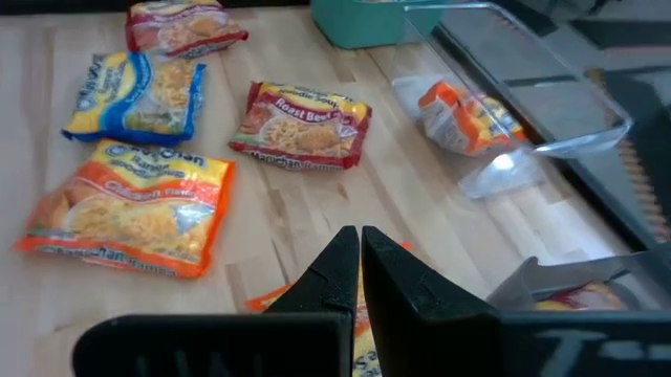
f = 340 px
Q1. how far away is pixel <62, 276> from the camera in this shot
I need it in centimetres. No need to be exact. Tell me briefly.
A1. The camera sees pixel <62, 276> at a depth of 26 centimetres.

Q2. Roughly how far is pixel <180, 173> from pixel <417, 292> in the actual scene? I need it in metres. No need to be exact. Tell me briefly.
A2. A straight line from pixel <180, 173> to pixel <417, 292> would be 0.28 metres long.

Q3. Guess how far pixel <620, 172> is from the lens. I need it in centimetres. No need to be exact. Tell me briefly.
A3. In this image, the depth of pixel <620, 172> is roughly 175 centimetres.

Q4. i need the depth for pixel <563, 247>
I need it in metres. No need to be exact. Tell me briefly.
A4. In camera coordinates, pixel <563, 247> has a depth of 0.35 metres.

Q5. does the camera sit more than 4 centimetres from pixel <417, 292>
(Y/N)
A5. Y.

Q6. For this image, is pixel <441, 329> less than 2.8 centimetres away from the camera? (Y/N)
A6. N.

